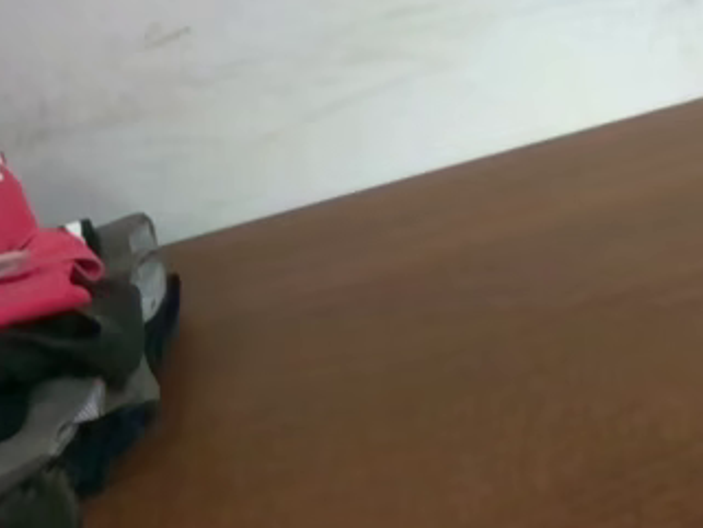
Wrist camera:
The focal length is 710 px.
Camera distance of the spot at pixel <445, 290>?
(A) 0.47 meters
(B) 1.01 meters
(C) 0.22 meters
-> A
What's farther from the viewpoint: the spot at pixel <577, 316> or the spot at pixel <609, 141>?
(A) the spot at pixel <609, 141>
(B) the spot at pixel <577, 316>
-> A
depth from camera for the spot at pixel <143, 200>
(A) 0.62 meters
(B) 0.25 meters
(C) 0.16 meters
(D) 0.39 meters
-> A
How far from the camera would you say the spot at pixel <101, 386> is?
(A) 0.38 meters
(B) 0.60 meters
-> A
Not the pixel distance, the real one: how far is the spot at pixel <577, 143> from the spot at pixel <101, 386>?
(A) 0.67 meters
(B) 0.28 meters
(C) 0.44 meters
-> C
How far away does the spot at pixel <217, 75> sit from the point where this was shot?
(A) 1.57 meters
(B) 0.95 meters
(C) 0.58 meters
(D) 0.35 meters
-> C
Say the depth of the spot at pixel <577, 143>.
(A) 0.28 meters
(B) 0.61 meters
-> B
